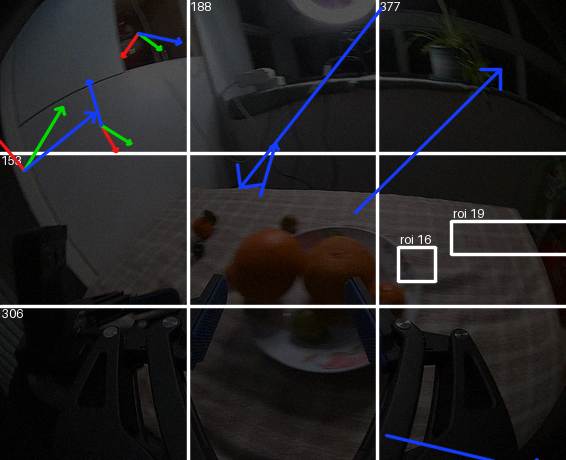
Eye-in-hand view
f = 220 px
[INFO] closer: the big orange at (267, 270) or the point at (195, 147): The big orange at (267, 270).
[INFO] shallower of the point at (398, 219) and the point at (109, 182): The point at (398, 219).
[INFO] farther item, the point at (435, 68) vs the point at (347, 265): The point at (435, 68).
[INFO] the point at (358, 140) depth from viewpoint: 57.5 centimetres.
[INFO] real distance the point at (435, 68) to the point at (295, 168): 58.3 centimetres.
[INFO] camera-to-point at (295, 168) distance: 70.0 centimetres.
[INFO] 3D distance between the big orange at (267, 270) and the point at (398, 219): 23.0 centimetres.
